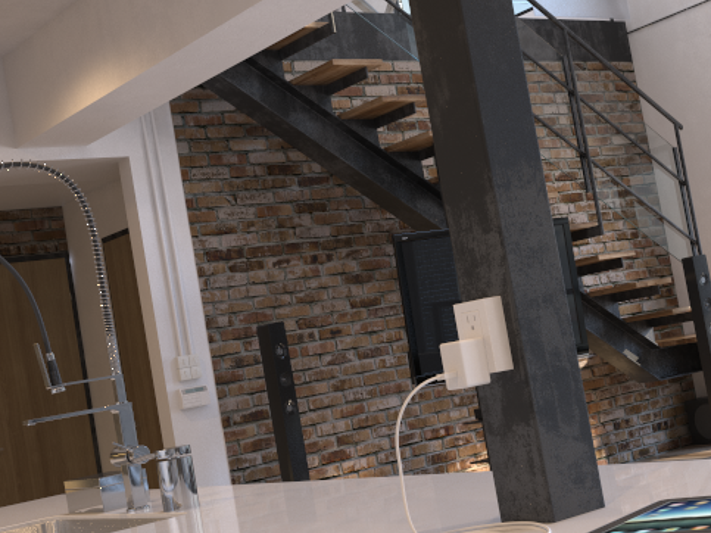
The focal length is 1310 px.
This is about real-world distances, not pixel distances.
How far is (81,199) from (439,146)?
143cm

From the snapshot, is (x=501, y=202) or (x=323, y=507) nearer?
(x=501, y=202)

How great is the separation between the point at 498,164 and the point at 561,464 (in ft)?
1.30

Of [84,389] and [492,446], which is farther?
[84,389]

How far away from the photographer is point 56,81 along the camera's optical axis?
5.86 m

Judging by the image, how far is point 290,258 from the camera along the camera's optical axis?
23.3 ft

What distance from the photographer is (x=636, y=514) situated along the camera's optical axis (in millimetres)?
1510

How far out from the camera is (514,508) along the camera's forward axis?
5.57 feet

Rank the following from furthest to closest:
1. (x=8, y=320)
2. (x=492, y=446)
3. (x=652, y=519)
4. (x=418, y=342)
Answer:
(x=8, y=320) → (x=418, y=342) → (x=492, y=446) → (x=652, y=519)

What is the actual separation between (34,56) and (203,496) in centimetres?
355

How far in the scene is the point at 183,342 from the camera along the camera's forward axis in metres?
6.64

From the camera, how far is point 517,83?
5.67 ft

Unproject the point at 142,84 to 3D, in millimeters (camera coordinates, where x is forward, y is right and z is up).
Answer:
(5417, -878, 750)

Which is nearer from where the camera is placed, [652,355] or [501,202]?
[501,202]

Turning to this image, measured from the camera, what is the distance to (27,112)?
6.14 meters

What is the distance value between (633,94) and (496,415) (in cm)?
758

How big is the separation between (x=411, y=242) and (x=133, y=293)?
200 centimetres

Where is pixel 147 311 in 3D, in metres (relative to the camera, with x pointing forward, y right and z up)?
(6.62, -1.04, -0.23)

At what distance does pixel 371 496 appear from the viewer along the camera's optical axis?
2.34 metres

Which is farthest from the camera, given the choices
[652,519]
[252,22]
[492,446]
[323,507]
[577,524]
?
[252,22]

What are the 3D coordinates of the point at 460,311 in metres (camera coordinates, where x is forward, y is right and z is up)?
(1.70, 0.14, -0.06)

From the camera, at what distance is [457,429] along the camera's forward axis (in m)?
7.57

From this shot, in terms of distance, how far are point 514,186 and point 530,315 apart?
171 mm
